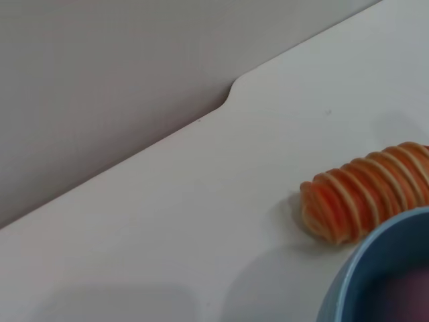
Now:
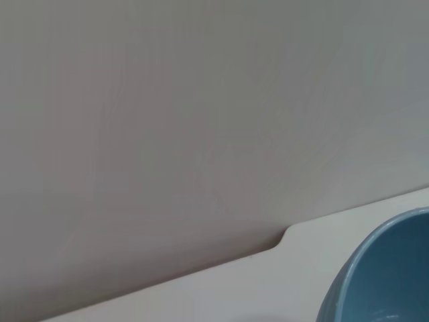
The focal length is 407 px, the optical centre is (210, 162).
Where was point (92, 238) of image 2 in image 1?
[12, 144]
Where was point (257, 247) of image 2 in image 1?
[206, 109]
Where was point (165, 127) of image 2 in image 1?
out of view
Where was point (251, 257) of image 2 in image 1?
[198, 121]
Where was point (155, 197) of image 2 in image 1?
[67, 84]
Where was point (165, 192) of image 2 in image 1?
[78, 76]
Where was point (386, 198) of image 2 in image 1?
[336, 24]
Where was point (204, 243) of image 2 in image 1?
[145, 118]
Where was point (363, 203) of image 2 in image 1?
[312, 35]
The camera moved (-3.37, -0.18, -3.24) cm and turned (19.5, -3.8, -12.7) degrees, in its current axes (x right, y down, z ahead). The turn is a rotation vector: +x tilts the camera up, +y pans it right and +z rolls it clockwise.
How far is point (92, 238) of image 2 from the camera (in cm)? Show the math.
In image 1: (12, 144)
Lens distortion: small
Without the rotation = (12, 144) rotated by (-19.5, 3.8, 12.7) degrees = (33, 242)
Shift in x = 33 − 92 = -59 px
Pixels from centre = 33 − 210 = -177 px
Depth = (focal length × move right − pixels from centre × move ahead) ÷ shift = (407 × (-3.37) − (-177) × (-3.24)) ÷ (-59) = (-1371.59 − 573.48) ÷ (-59) = -1945.07 ÷ (-59) = 33.0 cm
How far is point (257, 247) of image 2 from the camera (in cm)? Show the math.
In image 1: (206, 109)
Lens distortion: small
Without the rotation = (206, 109) rotated by (-19.5, 3.8, 12.7) degrees = (230, 252)
Shift in x = 230 − 257 = -27 px
Pixels from centre = 230 − 210 = 20 px
Depth = (focal length × move right − pixels from centre × move ahead) ÷ shift = (407 × (-3.37) − 20 × (-3.24)) ÷ (-27) = (-1371.59 − (-64.8)) ÷ (-27) = -1306.79 ÷ (-27) = 48.4 cm
